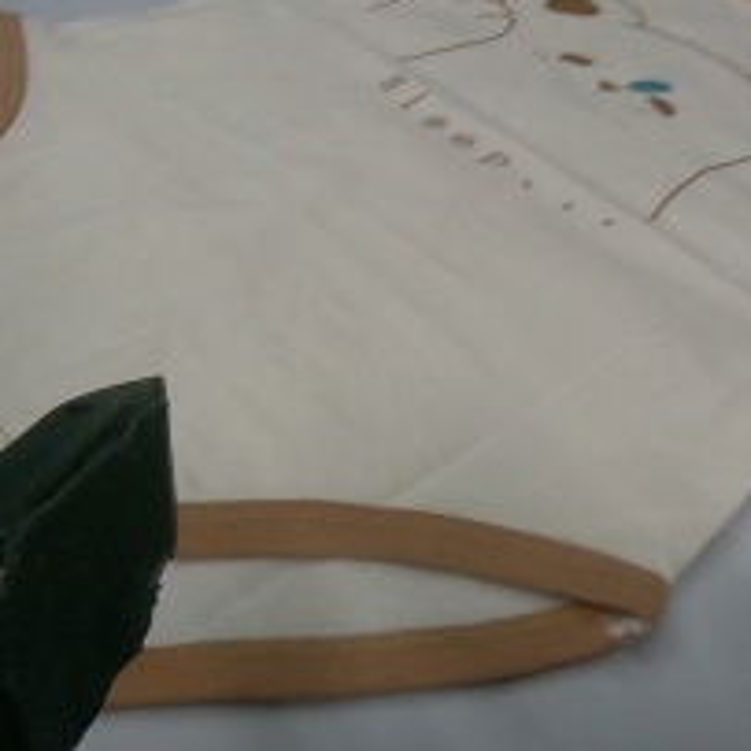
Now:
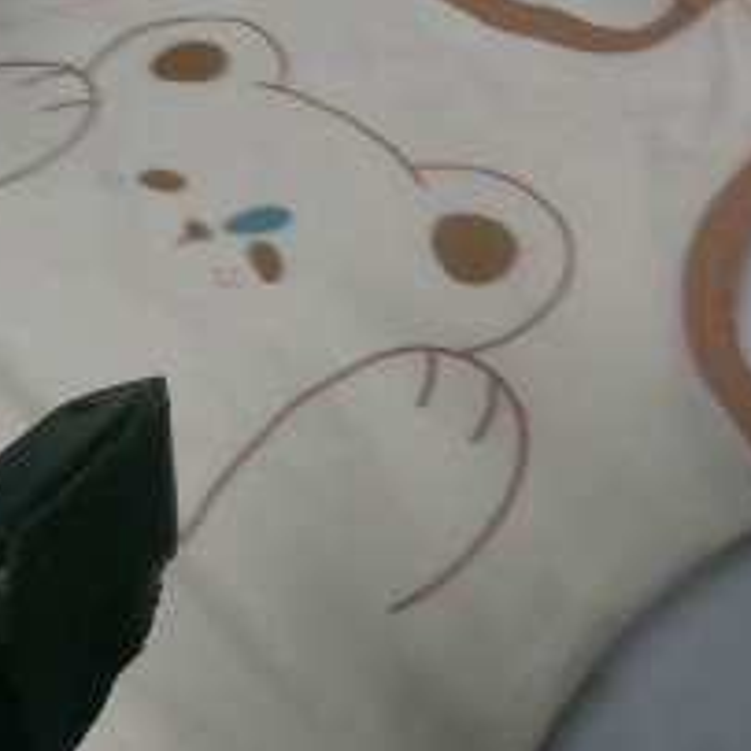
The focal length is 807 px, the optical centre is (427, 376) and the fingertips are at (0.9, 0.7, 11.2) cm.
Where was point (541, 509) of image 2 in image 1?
out of view
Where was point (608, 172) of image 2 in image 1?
out of view
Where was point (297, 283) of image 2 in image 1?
[687, 118]
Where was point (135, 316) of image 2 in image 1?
[583, 118]
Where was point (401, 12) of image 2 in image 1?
out of view
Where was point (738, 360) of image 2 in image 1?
out of view
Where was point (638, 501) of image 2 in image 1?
out of view
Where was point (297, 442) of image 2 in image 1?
[713, 187]
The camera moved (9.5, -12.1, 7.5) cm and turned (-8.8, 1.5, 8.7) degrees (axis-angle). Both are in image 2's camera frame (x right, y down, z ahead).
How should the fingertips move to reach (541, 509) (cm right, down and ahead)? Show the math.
In image 1: out of view, so can't triangulate
Estimated depth ≈ 15.2 cm
Right of the camera = (x - centre x) × depth / focal length = (541 - 427) × 15.2 / 807 = 2.1 cm
Down from the camera = (y - centre y) × depth / focal length = (509 - 376) × 15.2 / 807 = 2.5 cm
Offset = (right, down, depth) - fingertips = (2.1, 2.5, 15.2) - (0.9, 0.7, 11.2) = (1.2, 1.8, 4.0) cm
Between the fingers? no
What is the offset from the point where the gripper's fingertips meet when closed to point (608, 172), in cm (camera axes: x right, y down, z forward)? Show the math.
In image 1: out of view, so can't triangulate
Estimated depth ≈ 20.3 cm
Right of the camera = (x - centre x) × depth / focal length = (608 - 427) × 20.3 / 807 = 4.6 cm
Down from the camera = (y - centre y) × depth / focal length = (172 - 376) × 20.3 / 807 = -5.1 cm
Offset = (right, down, depth) - fingertips = (4.6, -5.1, 20.3) - (0.9, 0.7, 11.2) = (3.7, -5.8, 9.1) cm
Between the fingers? no
